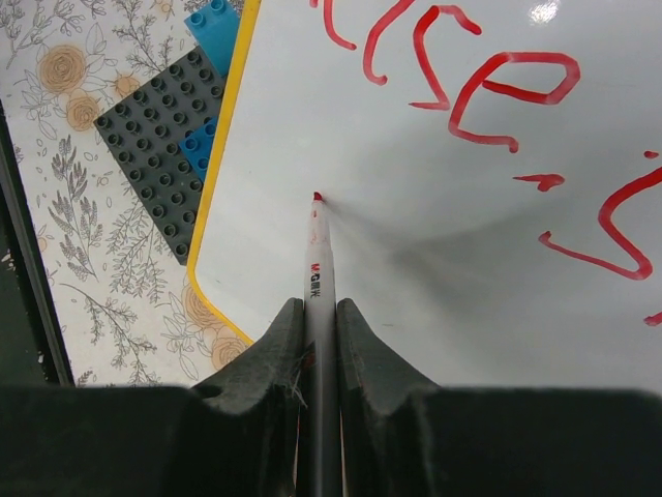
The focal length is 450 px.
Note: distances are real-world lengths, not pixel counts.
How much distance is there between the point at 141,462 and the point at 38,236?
1.186 feet

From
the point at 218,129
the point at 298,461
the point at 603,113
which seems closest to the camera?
the point at 298,461

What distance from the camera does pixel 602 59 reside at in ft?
0.39

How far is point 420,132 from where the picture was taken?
6.10 inches

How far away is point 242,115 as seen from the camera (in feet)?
0.64

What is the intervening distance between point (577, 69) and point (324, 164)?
94 mm

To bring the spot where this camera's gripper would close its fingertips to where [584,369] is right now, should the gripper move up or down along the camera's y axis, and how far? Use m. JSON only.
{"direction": "down", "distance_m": 0.024}

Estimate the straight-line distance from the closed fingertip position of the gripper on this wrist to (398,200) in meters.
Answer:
0.05

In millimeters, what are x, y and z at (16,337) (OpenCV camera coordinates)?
(-231, 65, 320)

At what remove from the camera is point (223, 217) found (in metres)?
0.23

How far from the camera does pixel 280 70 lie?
17.5 centimetres

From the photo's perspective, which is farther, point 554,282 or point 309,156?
point 309,156

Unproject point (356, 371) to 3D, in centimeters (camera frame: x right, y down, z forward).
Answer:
(0.5, 2.4, 8.7)

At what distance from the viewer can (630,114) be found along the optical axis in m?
0.12

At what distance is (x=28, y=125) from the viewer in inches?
13.30

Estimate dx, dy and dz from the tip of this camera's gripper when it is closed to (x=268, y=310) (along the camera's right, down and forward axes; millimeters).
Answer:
(-32, 15, 103)

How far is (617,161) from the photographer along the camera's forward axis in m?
0.13

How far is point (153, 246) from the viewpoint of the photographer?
1.047 ft

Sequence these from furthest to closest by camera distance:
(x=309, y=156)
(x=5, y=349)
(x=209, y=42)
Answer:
(x=5, y=349)
(x=209, y=42)
(x=309, y=156)

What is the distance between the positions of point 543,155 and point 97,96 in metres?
0.32

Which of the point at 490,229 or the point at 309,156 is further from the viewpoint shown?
the point at 309,156

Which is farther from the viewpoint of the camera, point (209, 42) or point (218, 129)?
point (209, 42)

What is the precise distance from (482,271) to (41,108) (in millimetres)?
347

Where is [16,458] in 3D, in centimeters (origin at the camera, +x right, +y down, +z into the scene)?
(-2.2, 1.5, 3.0)

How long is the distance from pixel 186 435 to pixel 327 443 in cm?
6.2

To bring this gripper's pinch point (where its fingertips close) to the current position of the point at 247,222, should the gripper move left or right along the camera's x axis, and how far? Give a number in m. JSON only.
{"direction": "left", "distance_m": 0.038}

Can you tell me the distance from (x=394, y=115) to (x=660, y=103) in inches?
2.99
